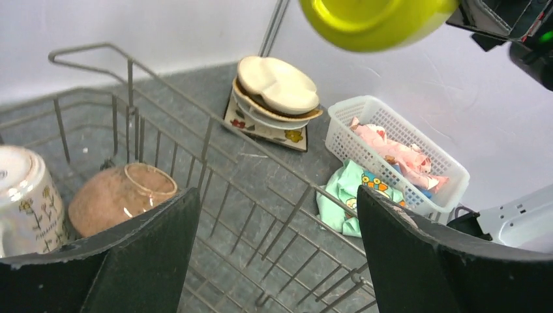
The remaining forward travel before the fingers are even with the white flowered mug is 36 mm.
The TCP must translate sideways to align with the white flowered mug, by 232 mm left.
